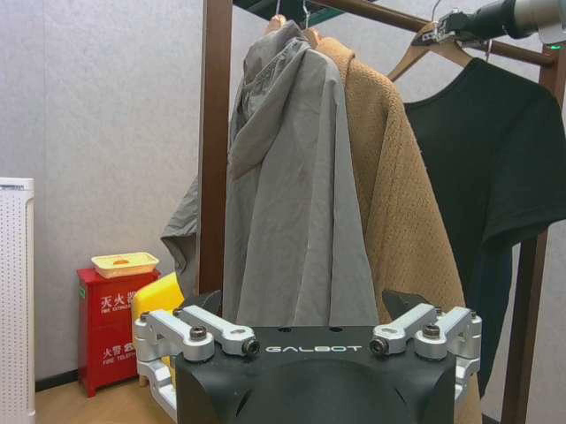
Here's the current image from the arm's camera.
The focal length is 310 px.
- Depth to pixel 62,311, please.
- about 1.41 m
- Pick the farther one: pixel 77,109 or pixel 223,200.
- pixel 77,109
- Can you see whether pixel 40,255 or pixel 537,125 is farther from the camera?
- pixel 40,255
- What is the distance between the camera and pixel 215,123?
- about 0.53 m
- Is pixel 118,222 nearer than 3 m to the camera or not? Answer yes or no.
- yes
